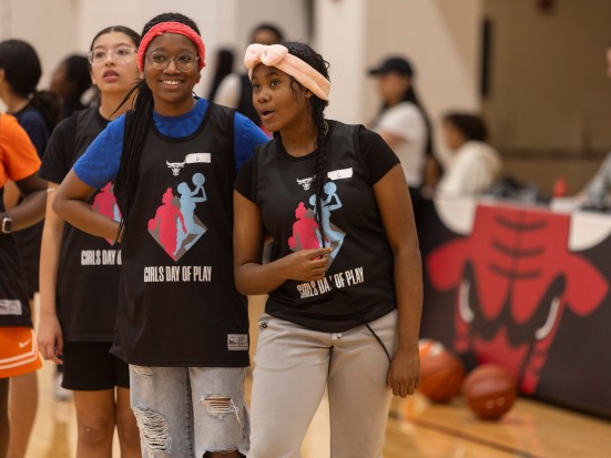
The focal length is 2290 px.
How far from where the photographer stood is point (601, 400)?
13.2 m

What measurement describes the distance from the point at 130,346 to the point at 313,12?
20.2 m

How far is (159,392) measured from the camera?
23.7 feet

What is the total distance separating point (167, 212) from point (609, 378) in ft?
21.3

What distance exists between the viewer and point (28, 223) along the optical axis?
888 centimetres

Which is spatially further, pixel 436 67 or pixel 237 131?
pixel 436 67

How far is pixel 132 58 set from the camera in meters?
8.17

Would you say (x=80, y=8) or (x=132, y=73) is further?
(x=80, y=8)

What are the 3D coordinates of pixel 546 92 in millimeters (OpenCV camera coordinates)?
(3256, -1845, 30995)

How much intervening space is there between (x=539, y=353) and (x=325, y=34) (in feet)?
30.6

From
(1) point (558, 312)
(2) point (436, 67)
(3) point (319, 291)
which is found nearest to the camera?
(3) point (319, 291)

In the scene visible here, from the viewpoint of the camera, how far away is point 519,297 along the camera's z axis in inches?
571

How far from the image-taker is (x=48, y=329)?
7869mm

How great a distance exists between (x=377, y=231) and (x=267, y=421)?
669 millimetres

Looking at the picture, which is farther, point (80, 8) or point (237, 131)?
point (80, 8)

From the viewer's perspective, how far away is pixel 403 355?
6.91m

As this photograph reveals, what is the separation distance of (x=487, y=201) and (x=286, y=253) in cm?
880

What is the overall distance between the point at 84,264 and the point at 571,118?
78.6 ft

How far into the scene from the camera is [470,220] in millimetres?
15443

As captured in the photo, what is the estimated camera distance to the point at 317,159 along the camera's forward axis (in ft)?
22.8

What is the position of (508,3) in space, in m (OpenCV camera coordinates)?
(2.65, -2.94, 29.89)

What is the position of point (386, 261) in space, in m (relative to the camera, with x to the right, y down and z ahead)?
(0.25, 0.10, 7.00)

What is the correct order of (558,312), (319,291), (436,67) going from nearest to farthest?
(319,291) < (558,312) < (436,67)
